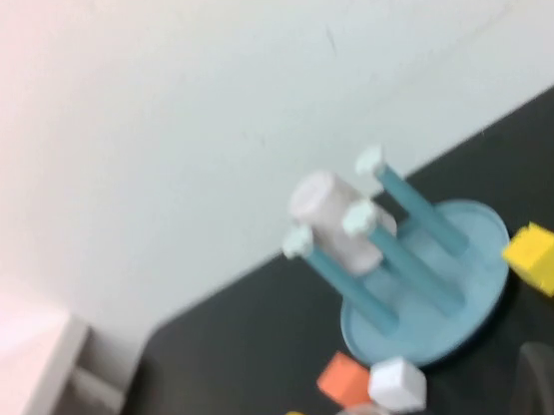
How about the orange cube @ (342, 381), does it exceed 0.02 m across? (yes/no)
Yes

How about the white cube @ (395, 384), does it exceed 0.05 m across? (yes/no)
No

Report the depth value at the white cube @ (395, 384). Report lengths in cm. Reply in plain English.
The range from the camera to the white cube @ (395, 384) is 39.1 cm.

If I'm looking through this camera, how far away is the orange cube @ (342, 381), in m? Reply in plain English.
Measured from the camera, the orange cube @ (342, 381) is 0.432 m away.

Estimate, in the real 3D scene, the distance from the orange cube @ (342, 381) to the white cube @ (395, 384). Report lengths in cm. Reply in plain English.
A string stretched from the orange cube @ (342, 381) to the white cube @ (395, 384) would measure 5.3 cm.

